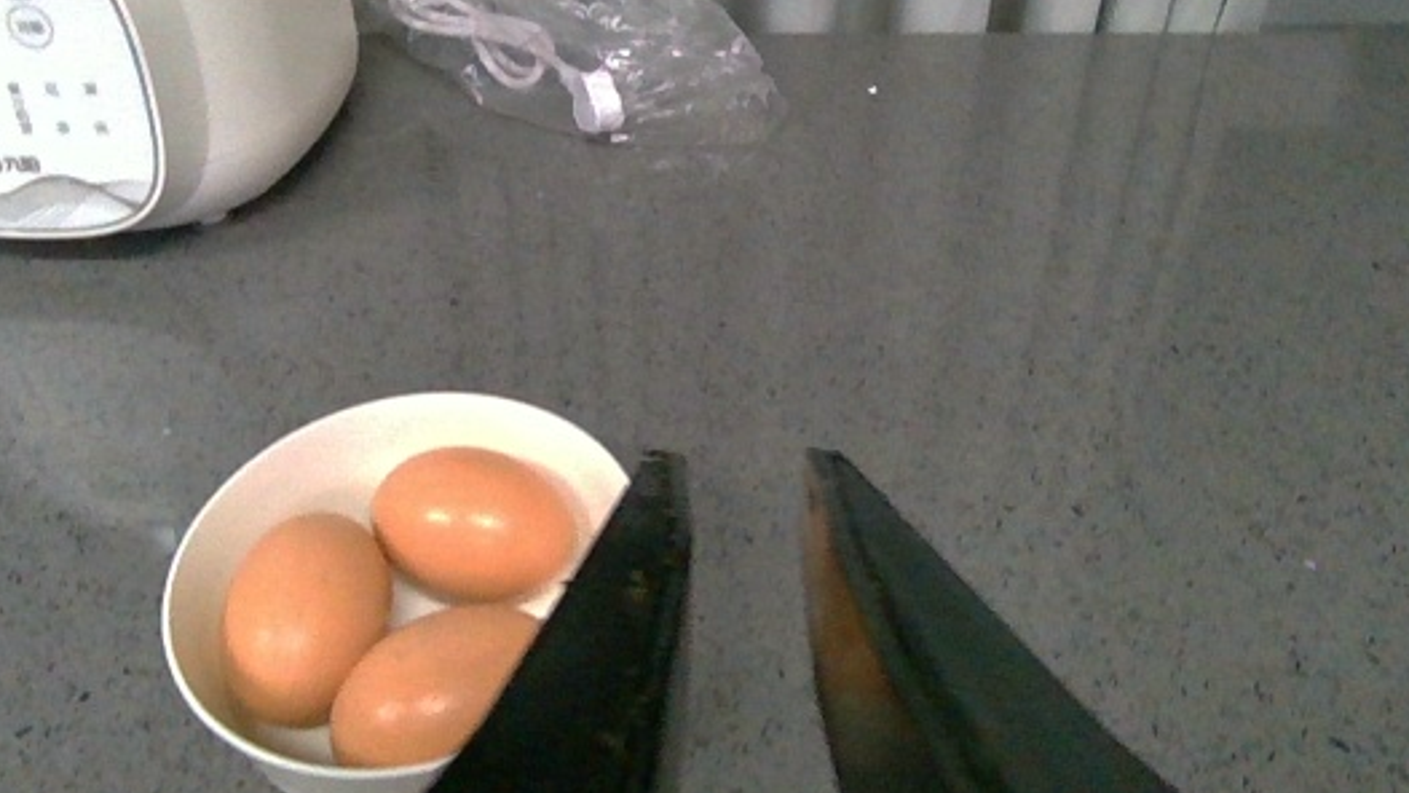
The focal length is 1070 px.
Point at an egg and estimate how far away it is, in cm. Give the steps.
Location: (314, 588)
Opposite edges: (240, 705), (360, 525)
Apparent span = √((360 - 240)² + (705 - 525)²) = 216 px
Physical span ≈ 5.1 cm
Depth = focal length × physical span / apparent span = 1070 × 5.1 / 216 = 25.3 cm
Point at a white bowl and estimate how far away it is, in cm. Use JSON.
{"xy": [330, 462], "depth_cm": 30.2}
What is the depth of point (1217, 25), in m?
0.669
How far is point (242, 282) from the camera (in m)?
0.450
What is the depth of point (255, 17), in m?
0.443
